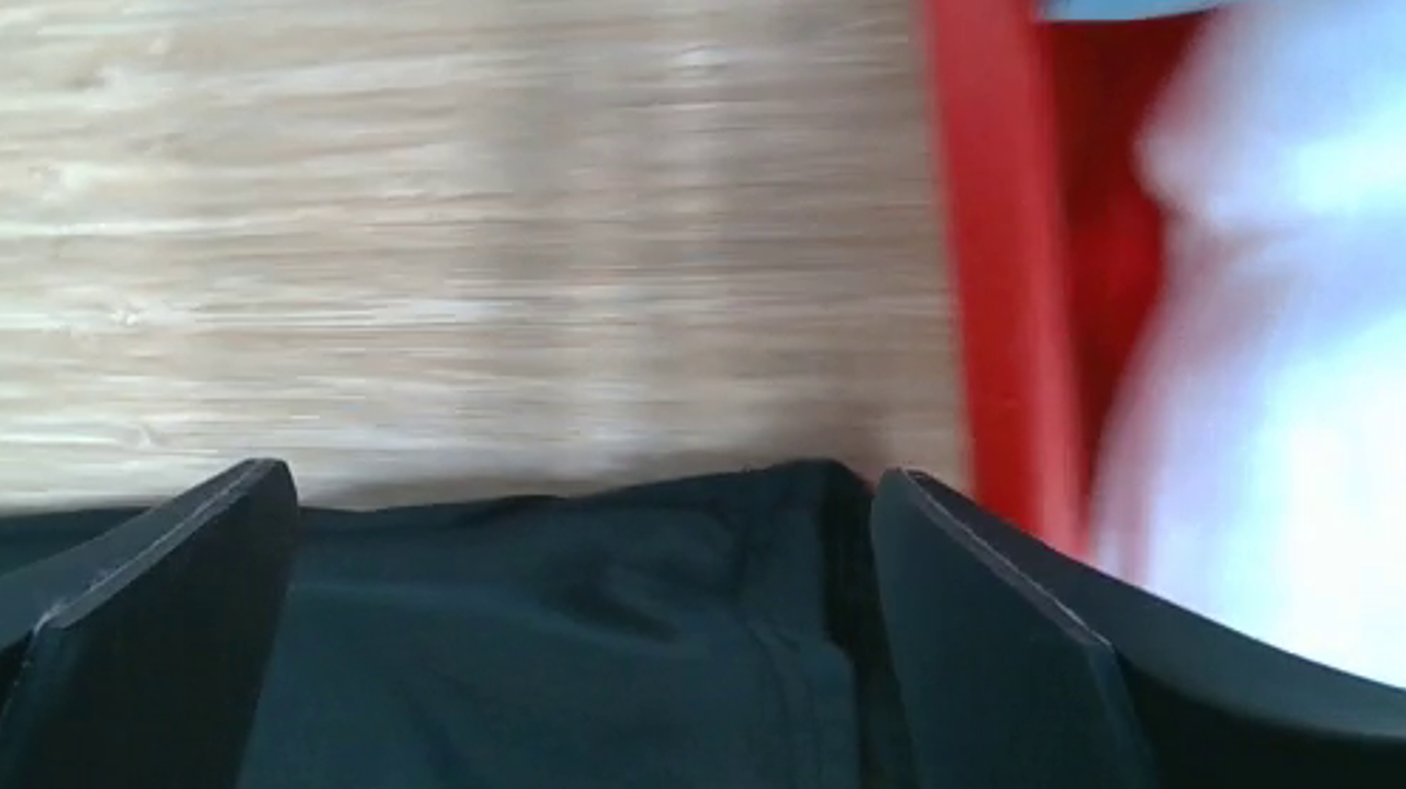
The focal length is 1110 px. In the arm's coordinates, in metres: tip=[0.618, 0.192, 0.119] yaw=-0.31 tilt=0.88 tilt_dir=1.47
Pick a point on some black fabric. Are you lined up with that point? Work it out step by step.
Black fabric: at (575, 776)
Spot straight below the gripper: (680, 434)
Error right in the image ≈ -0.022 m
Error up in the image ≈ -0.076 m
Image right, in the arm's axes = (cos(yaw), sin(yaw)) = (cos(-0.31), sin(-0.31)) = (0.952, -0.305)
Image up, in the arm's axes = (-sin(yaw), cos(yaw)) = (0.305, 0.952)
Move = error right × image right + error up × image up = -0.022 × (0.952, -0.305) + (-0.076) × (0.305, 0.952) = (-0.044, -0.066) m
New position = tip + move = (0.618, 0.192) + (-0.044, -0.066) = (0.574, 0.126) m
Distance to move = √((-0.044)² + (-0.066)²) = 0.079 m
Lined up (within 0.02 m)? 0.079 ≥ 0.02, so no
